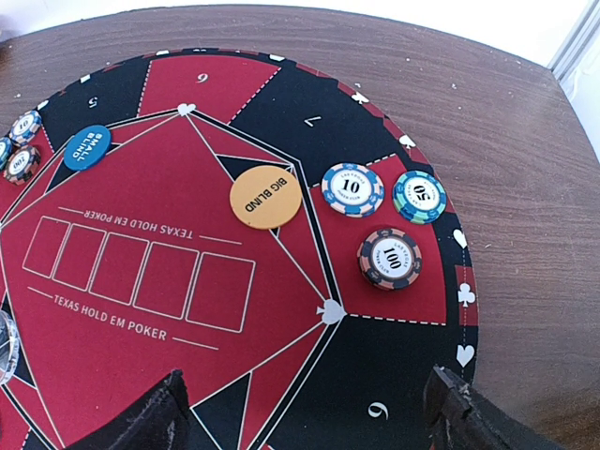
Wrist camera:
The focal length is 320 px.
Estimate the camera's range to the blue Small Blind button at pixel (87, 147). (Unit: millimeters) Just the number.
224

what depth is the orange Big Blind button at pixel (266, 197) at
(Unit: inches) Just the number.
8.3

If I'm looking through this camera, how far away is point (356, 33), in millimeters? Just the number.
326

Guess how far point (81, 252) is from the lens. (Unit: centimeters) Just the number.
18.8

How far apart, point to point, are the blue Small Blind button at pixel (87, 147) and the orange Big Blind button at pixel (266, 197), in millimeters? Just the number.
168

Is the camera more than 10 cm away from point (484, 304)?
Yes

